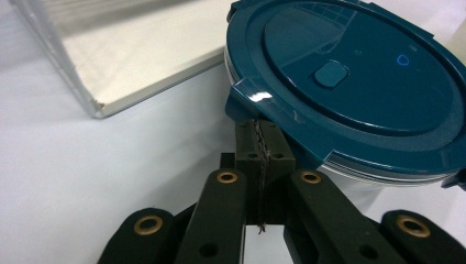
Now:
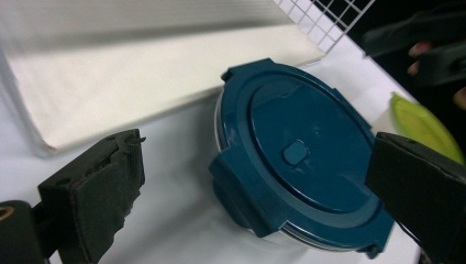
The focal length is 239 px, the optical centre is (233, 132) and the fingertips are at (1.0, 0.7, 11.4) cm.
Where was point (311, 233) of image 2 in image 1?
[374, 162]
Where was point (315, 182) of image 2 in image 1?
[367, 103]
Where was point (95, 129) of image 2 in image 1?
[138, 85]
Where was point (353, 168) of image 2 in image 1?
[416, 81]
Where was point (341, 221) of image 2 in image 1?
[415, 144]
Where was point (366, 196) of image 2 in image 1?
[445, 110]
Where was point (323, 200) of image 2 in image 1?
[383, 122]
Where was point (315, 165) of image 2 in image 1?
[361, 84]
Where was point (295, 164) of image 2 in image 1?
[332, 86]
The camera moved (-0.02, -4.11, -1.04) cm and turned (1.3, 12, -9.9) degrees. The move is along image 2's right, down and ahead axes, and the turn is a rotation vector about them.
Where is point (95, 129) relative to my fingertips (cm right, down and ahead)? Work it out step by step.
In image 1: (138, 85)
Lens distortion: small
Without the rotation = (138, 85) rotated by (-1.3, -12, 9.9) degrees = (85, 64)
Shift in y = 64 - 129 = -65 px
Pixels from centre = 64 - 132 = -68 px
Depth = (focal length × move down - pixels from centre × move ahead) / shift = (239 × (-4.11) - (-68) × (-1.04)) / (-65) = (-982.29 - 70.72) / (-65) = -1053.01 / (-65) = 16.2 cm
Right of the camera = (x - centre x) × depth / focal length = (95 - 233) × 16.2 / 239 = -9.4 cm
Down from the camera = (y - centre y) × depth / focal length = (129 - 132) × 16.2 / 239 = -0.2 cm
Offset = (right, down, depth) - fingertips = (-9.4, -0.2, 16.2) - (1.0, 0.7, 11.4) = (-10.4, -0.9, 4.8) cm
Between the fingers? no
